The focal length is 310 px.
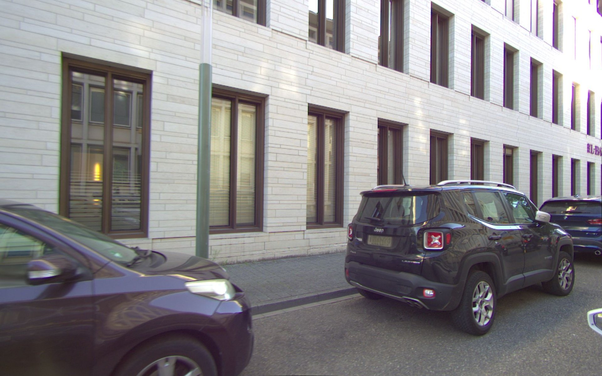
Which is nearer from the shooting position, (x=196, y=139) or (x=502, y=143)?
(x=196, y=139)

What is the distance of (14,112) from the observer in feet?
15.4

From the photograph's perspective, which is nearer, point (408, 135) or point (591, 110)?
point (408, 135)

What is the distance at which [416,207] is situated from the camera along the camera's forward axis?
3639mm

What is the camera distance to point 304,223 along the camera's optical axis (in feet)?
25.2

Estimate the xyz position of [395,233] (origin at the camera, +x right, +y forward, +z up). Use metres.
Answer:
(1.13, 3.77, -0.50)

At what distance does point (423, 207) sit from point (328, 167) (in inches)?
197

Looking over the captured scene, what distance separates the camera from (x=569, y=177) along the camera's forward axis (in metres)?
17.5

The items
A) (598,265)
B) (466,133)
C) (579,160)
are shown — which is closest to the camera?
(598,265)

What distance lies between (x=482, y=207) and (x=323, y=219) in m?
4.87

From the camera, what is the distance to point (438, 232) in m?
3.44

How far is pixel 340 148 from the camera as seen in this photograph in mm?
8459

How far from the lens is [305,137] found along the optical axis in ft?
24.9

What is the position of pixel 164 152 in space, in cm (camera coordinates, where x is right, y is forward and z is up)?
(-262, 583, 69)

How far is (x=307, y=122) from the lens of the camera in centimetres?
780

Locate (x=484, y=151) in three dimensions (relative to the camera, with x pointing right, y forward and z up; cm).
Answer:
(719, 1225, 149)

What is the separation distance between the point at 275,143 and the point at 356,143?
2509mm

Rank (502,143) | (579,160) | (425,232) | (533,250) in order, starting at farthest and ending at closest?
(579,160), (502,143), (533,250), (425,232)

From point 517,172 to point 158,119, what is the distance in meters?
14.3

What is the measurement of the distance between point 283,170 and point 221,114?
6.04 ft

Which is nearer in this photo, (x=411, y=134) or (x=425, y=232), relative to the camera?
(x=425, y=232)

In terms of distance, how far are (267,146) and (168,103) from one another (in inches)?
85.3

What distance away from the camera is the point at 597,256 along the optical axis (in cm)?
786
